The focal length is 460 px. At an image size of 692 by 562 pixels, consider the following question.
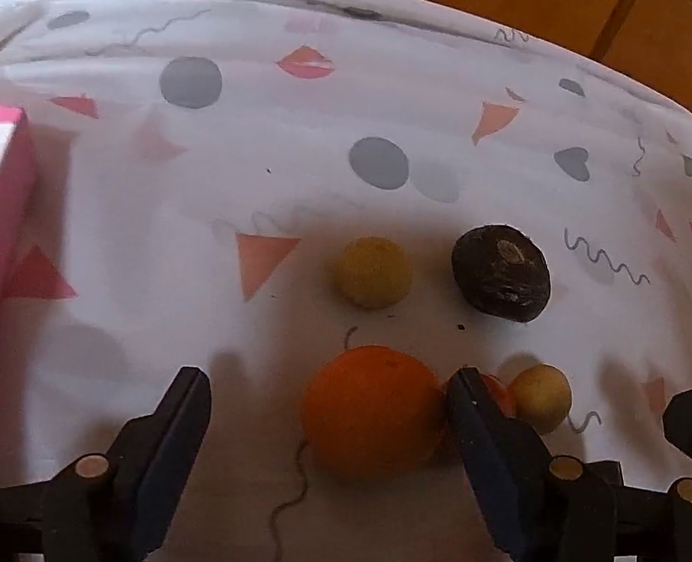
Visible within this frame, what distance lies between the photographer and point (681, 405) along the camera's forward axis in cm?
11.3

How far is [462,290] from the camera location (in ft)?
0.59

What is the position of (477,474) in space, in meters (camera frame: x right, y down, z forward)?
(0.030, 0.044, 0.094)

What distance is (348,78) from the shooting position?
0.684 ft

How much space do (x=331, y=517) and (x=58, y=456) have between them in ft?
0.26

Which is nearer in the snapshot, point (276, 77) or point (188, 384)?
point (188, 384)

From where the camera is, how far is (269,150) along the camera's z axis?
19.9 cm

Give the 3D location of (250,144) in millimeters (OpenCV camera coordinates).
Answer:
(-43, -61, 198)

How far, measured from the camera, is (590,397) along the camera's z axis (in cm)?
17.1

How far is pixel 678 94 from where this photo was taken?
1.326ft

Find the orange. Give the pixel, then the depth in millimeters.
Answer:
(372, 413), 112 millimeters

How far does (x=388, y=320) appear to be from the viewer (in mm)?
167

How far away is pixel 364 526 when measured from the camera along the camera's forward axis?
0.12 metres

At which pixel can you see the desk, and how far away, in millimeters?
(196, 255), 157 millimeters

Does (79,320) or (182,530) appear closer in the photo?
(182,530)

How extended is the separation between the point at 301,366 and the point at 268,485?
1.61 inches

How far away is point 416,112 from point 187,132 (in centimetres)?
11.7

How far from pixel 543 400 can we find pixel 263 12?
277mm

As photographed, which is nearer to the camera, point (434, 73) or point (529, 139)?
point (529, 139)
